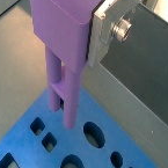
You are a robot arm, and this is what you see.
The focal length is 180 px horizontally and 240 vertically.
In this picture, how far from the camera is the spot at pixel column 154, row 20 in inches? Format: JSON
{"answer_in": 13.0}
In this picture, how far from the camera is the spot at pixel column 53, row 61 in inches? Format: JSON
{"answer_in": 6.8}
In this picture, how far from the camera is the spot at pixel column 3, row 9 in inches? Format: JSON
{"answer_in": 20.5}
